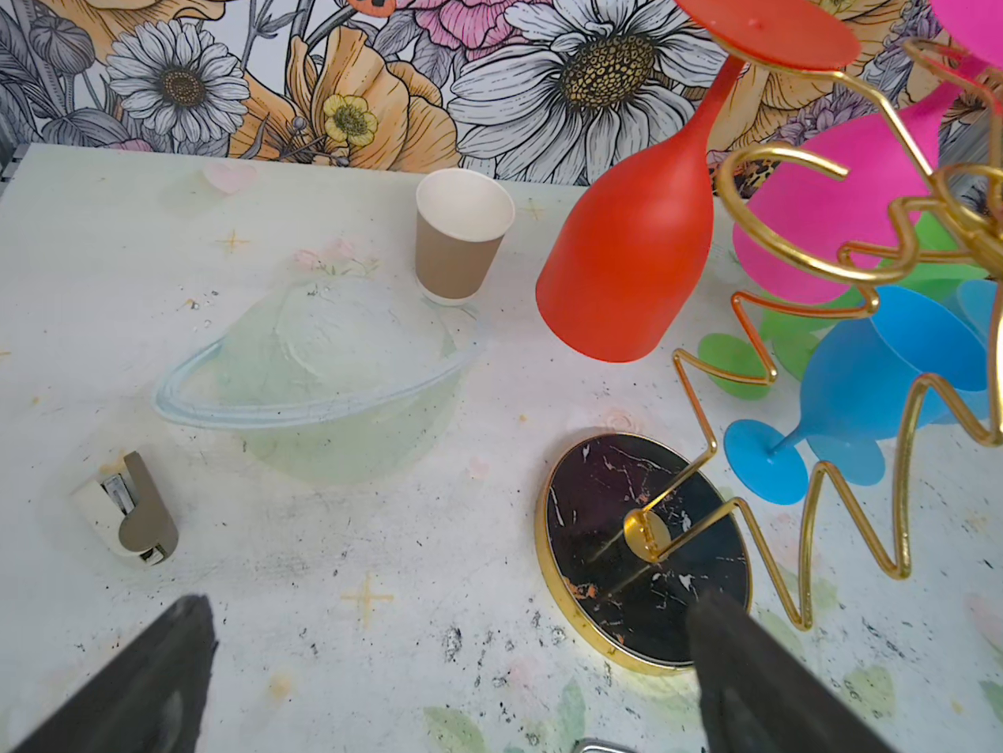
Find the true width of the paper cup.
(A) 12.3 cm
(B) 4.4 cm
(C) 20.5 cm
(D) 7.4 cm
(D) 7.4 cm
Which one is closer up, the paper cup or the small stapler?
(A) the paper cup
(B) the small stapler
(B) the small stapler
